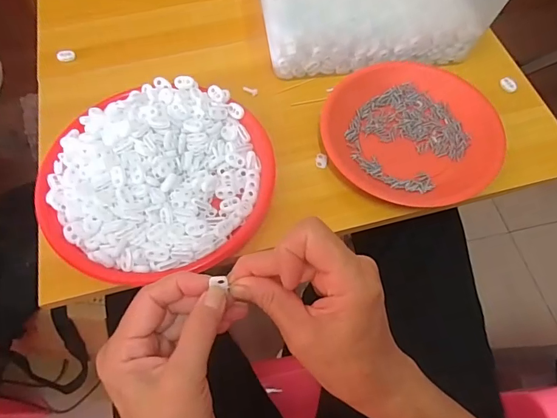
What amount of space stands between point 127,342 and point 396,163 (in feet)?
1.117

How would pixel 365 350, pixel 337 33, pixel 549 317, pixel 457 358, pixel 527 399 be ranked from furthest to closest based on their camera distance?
1. pixel 549 317
2. pixel 337 33
3. pixel 457 358
4. pixel 527 399
5. pixel 365 350

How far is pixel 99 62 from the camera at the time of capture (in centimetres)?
56.9

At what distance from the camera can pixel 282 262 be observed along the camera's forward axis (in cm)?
25.2

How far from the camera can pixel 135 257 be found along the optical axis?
0.403m

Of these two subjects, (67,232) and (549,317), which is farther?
(549,317)

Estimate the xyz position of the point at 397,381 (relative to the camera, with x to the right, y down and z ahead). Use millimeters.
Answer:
(72, 104, 259)

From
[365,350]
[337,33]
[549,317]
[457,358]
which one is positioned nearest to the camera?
[365,350]

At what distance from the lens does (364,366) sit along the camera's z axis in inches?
9.85

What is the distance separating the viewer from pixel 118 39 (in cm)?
58.6

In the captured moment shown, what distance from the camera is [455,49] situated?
527 millimetres

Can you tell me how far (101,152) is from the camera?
437 millimetres

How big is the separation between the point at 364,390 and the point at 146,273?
235 mm

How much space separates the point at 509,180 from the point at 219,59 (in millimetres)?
413

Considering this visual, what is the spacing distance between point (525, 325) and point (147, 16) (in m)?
0.891

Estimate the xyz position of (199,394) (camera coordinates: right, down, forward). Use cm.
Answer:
(-4.6, 10.7, 24.9)

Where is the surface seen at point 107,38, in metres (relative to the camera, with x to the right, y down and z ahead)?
(-0.230, -0.230, 0.580)

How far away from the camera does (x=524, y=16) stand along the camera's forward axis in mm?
918

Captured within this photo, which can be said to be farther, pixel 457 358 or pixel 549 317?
pixel 549 317

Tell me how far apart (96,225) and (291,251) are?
0.245 meters

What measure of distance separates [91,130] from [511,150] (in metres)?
0.490

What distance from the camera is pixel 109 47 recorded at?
0.578 meters

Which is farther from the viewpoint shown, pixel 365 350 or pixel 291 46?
pixel 291 46
